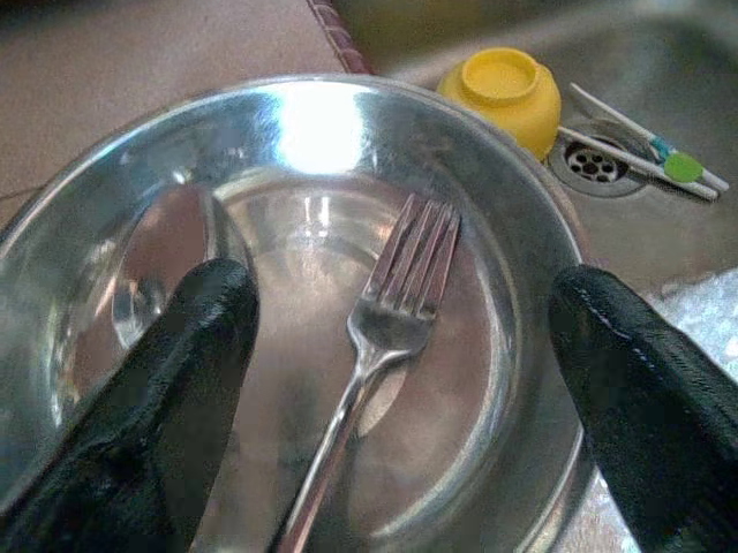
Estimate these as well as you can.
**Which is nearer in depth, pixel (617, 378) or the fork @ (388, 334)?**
Pretty sure it's pixel (617, 378).

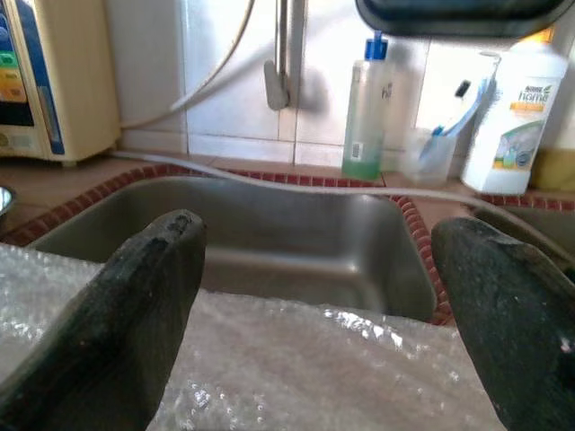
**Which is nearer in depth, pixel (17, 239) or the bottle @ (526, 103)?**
Pretty sure it's pixel (17, 239).

